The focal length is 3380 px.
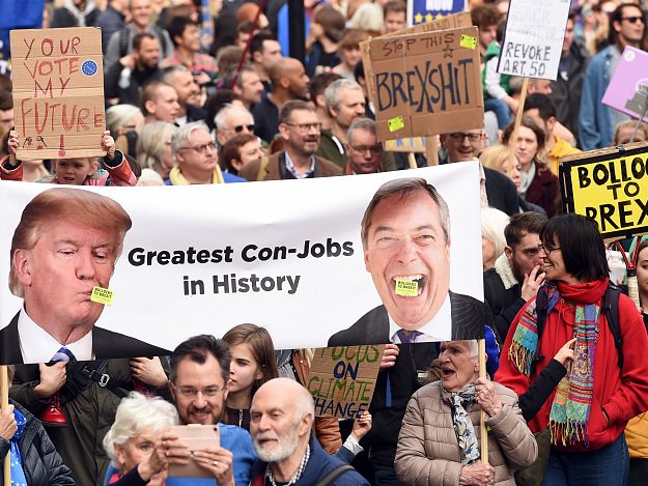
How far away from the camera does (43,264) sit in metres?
15.5

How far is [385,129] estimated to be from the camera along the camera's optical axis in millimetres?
21204

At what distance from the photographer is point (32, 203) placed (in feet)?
50.7

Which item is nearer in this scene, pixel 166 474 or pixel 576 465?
pixel 166 474

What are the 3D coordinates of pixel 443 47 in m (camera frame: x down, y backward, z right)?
(-1.20, -20.67, 0.73)

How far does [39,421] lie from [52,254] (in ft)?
3.14

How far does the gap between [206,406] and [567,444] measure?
10.7 feet

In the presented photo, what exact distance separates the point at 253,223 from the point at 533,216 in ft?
13.0

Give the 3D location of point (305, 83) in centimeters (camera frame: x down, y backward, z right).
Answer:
(-138, -2923, -16)

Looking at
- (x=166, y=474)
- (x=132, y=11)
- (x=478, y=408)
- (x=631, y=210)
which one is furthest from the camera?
(x=132, y=11)

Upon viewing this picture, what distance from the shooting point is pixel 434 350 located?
60.8ft

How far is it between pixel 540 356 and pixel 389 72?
13.4 ft

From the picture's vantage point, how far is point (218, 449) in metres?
13.4

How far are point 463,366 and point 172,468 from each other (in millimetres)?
3265

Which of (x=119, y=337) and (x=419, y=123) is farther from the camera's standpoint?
(x=419, y=123)

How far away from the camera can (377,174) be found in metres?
15.9

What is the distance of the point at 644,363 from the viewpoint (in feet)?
56.0

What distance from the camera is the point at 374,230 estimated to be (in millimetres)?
15892

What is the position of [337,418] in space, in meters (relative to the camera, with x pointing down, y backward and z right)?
(0.90, -17.30, 0.07)

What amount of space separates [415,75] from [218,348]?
21.1 feet

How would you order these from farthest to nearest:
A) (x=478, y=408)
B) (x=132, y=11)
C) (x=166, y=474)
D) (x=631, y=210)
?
1. (x=132, y=11)
2. (x=631, y=210)
3. (x=478, y=408)
4. (x=166, y=474)

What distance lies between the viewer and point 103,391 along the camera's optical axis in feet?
55.8
